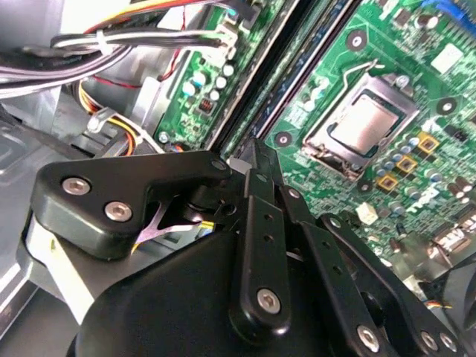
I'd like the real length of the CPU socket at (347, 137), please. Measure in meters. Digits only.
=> 0.067
